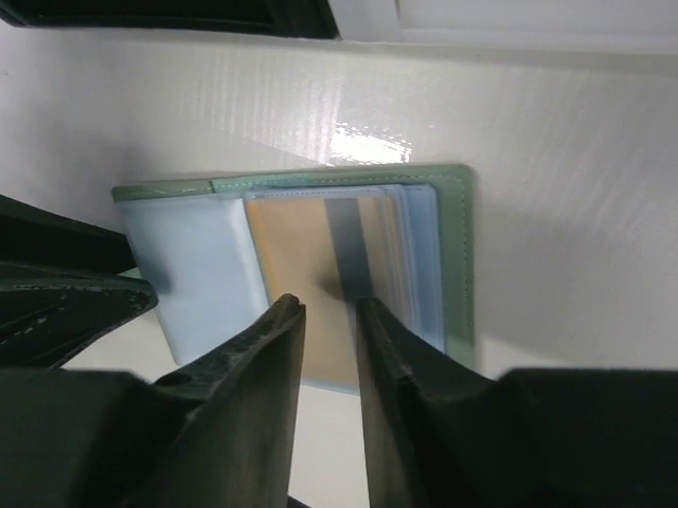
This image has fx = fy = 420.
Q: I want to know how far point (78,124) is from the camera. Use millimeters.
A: 192
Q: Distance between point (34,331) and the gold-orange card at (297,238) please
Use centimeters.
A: 10.8
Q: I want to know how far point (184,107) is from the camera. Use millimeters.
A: 166
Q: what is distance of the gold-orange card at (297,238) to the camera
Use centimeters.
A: 16.4
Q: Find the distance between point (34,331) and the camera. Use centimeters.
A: 16.0
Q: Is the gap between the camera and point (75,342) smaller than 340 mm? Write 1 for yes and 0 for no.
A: 1
